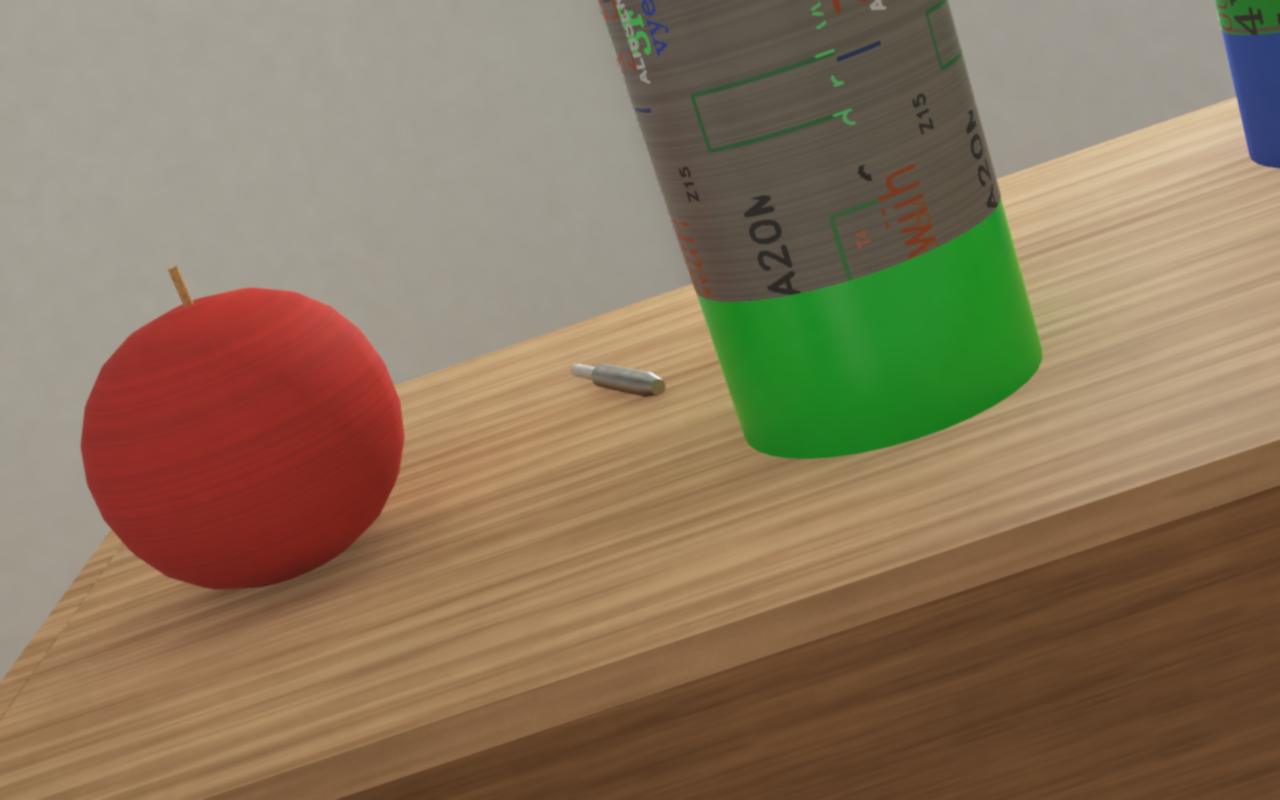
In camera coordinates, the plug at (621,379) has a depth of 46.3 centimeters.
Looking through the camera, the surface at (183,326) is about 38.5 centimeters away.
From the viewpoint of this photo, the surface at (400,482) is 46.0 centimeters away.
The estimated depth of the surface at (86,221) from the camera is 394.4 centimeters.
Between the surface at (1080,261) and the surface at (169,738), the more distant from the lens is the surface at (1080,261).
The surface at (977,226) has a depth from the camera of 35.7 centimeters.
The distance from the surface at (741,414) to the surface at (400,482) is 12.0 centimeters.
